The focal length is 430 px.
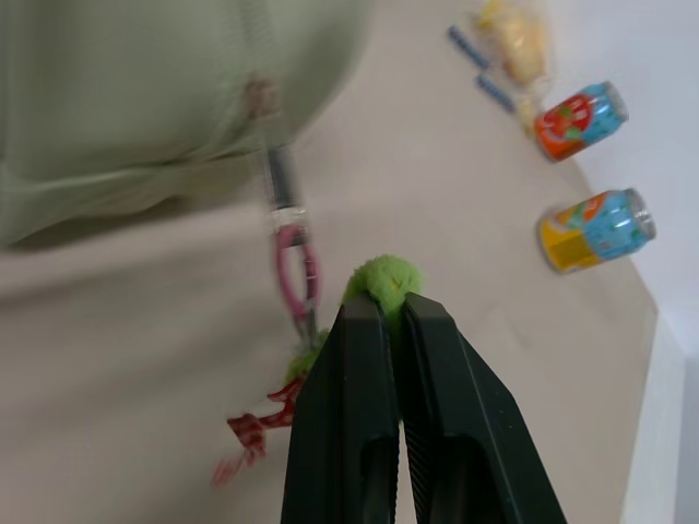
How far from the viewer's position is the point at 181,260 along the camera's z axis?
18.2 centimetres

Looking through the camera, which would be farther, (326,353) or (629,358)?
(629,358)

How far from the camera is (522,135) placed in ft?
1.58

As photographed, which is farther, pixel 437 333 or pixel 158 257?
pixel 158 257

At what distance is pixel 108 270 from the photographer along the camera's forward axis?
0.540 ft

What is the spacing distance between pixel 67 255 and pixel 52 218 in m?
0.02

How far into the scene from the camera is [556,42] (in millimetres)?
531

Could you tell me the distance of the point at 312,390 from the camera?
69mm

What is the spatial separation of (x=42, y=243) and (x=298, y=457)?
14.4cm

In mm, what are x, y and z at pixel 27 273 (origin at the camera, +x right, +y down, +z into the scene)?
(-112, 4, 148)

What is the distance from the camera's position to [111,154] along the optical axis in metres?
0.12

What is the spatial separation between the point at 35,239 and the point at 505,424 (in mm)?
166

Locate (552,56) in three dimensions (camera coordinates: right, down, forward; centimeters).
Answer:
(26.3, -26.5, 54.0)

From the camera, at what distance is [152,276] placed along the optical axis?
0.17m

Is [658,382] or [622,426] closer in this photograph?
[622,426]

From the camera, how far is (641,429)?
40.4cm

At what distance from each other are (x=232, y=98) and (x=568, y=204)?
0.47 metres

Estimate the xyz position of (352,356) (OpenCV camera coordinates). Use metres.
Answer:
(0.001, 0.015, 0.070)

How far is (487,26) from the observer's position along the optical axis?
1.594 ft

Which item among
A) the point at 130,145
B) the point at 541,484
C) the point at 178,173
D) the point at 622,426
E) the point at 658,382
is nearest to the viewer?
the point at 541,484

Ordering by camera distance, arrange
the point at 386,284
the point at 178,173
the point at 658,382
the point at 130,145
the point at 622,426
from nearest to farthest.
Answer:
the point at 386,284, the point at 130,145, the point at 178,173, the point at 622,426, the point at 658,382

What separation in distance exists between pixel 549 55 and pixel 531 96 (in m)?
0.06
